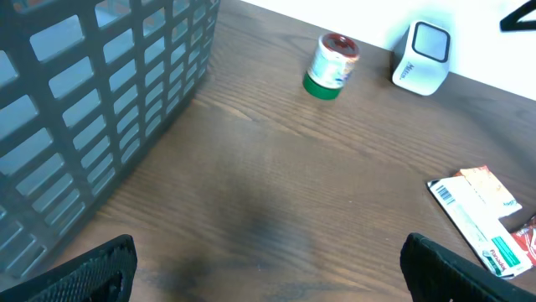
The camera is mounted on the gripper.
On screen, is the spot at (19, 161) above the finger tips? yes
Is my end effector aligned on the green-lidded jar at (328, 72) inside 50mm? no
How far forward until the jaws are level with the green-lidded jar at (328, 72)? approximately 34.8cm
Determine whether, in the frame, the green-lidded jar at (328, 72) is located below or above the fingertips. above
